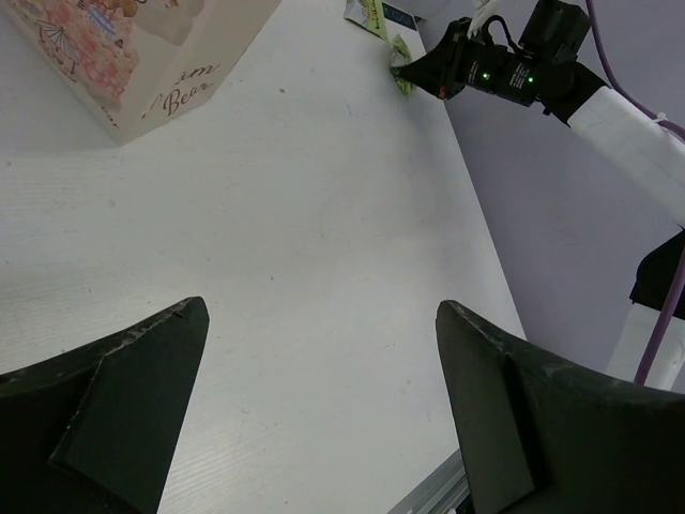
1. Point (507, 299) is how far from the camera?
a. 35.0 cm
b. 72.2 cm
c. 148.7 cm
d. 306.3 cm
b
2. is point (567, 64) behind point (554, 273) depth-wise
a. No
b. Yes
a
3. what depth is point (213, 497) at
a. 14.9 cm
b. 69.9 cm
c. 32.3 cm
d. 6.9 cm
c
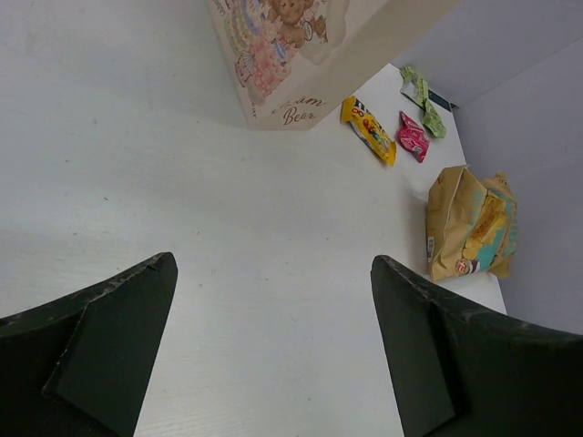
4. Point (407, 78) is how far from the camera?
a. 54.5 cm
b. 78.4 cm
b
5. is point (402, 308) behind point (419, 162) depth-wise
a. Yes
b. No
b
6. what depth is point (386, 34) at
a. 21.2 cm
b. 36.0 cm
b
